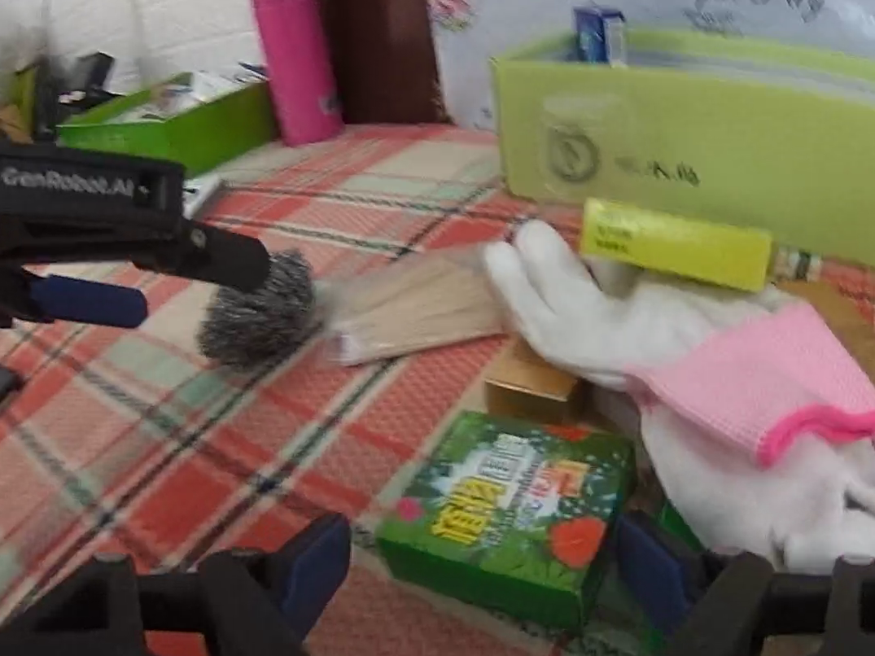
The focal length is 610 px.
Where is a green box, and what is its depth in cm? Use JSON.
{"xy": [508, 513], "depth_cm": 15.4}
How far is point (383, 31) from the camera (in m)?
0.51
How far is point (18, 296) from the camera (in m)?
0.19
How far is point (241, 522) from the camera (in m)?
0.20
